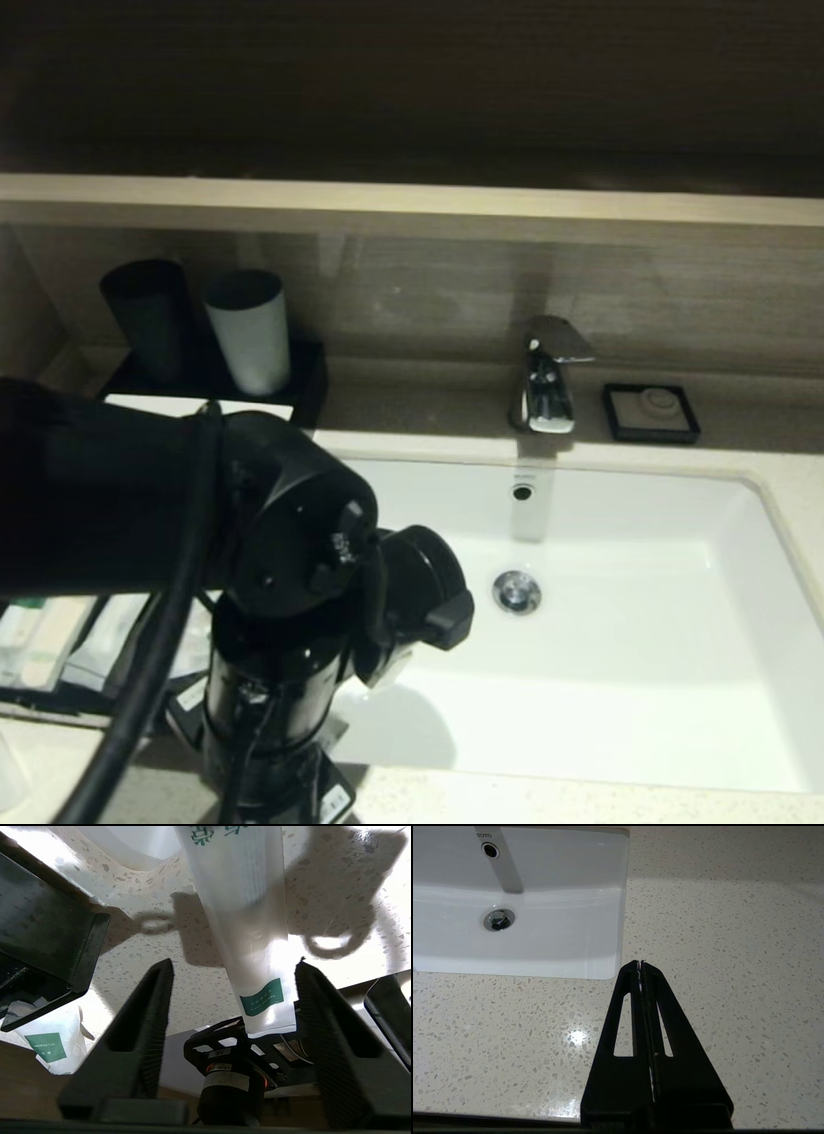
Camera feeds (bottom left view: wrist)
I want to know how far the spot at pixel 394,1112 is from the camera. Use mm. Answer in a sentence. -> The estimated depth of the spot at pixel 394,1112 from the camera is 65 millimeters.
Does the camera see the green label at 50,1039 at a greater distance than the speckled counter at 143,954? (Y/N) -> Y
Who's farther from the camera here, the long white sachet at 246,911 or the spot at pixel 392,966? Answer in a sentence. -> Between the spot at pixel 392,966 and the long white sachet at 246,911, the one that lies farther from the camera is the spot at pixel 392,966.
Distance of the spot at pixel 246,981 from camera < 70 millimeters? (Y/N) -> N
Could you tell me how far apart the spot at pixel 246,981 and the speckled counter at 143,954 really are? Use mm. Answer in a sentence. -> The vector from the spot at pixel 246,981 to the speckled counter at 143,954 has a length of 64 millimeters.
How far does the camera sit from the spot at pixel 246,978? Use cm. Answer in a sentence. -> The distance from the camera to the spot at pixel 246,978 is 15 centimeters.
